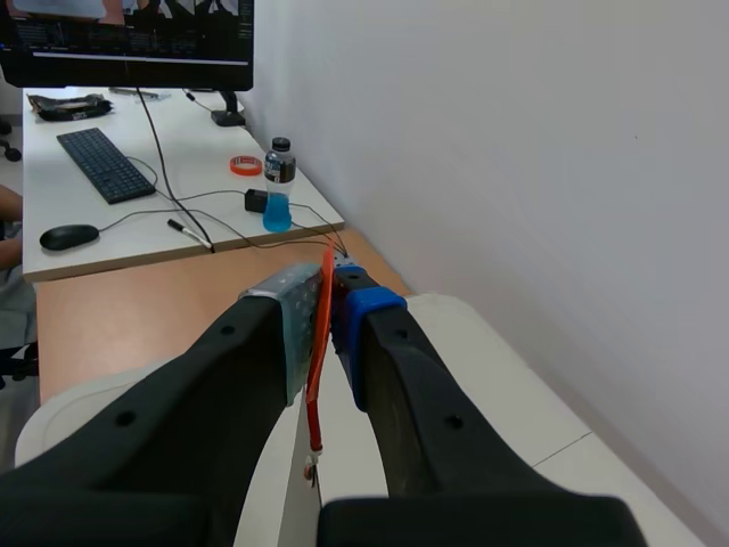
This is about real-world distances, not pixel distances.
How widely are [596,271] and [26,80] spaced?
4.351 ft

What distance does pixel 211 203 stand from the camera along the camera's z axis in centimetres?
111.4

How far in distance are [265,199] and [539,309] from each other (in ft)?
2.29

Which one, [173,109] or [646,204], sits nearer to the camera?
[646,204]

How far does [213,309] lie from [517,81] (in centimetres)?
66.1

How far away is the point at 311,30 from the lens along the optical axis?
1138mm

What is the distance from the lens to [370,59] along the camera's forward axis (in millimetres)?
952

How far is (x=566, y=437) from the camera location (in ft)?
1.64

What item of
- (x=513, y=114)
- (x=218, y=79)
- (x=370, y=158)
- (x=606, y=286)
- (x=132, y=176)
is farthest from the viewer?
(x=218, y=79)

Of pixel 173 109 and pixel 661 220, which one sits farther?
pixel 173 109

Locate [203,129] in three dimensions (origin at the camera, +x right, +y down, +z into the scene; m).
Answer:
(-0.547, -0.460, 1.440)

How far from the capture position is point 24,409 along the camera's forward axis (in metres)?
1.35

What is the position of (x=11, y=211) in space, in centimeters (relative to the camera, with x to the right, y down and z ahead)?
(-89.6, -14.8, 109.4)

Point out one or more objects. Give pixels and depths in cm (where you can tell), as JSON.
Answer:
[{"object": "small bottle", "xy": [279, 187], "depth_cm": 101.5}, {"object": "keyboard", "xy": [105, 163], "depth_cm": 115.2}, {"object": "thin orange handle", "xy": [321, 343]}, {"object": "mouse", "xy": [70, 236], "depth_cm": 90.1}]

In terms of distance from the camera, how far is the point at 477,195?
77.3cm

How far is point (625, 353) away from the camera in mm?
598

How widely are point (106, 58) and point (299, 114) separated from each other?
504 millimetres

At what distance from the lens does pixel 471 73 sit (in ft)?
2.39
